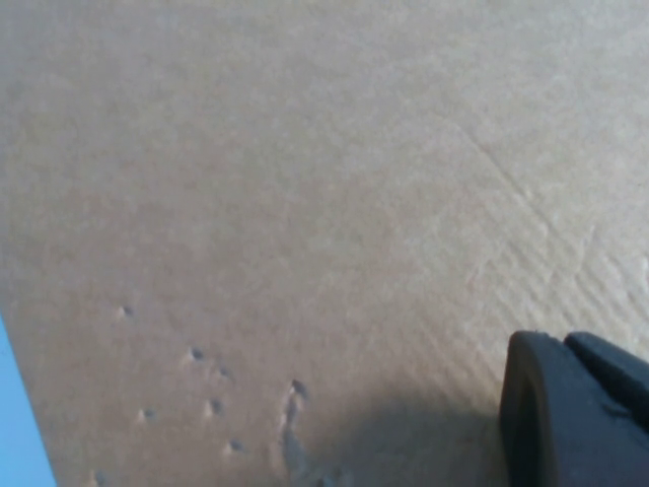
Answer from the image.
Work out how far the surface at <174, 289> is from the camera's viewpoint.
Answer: I'd say 13.4 centimeters.
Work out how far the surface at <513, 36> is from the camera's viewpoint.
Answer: I'd say 18.8 centimeters.
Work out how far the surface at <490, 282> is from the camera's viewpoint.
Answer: I'd say 14.2 centimeters.
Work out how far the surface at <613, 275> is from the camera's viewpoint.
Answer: I'd say 14.7 centimeters.
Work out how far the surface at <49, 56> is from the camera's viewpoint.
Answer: I'd say 16.7 centimeters.
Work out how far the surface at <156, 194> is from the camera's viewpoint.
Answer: I'd say 14.7 centimeters.
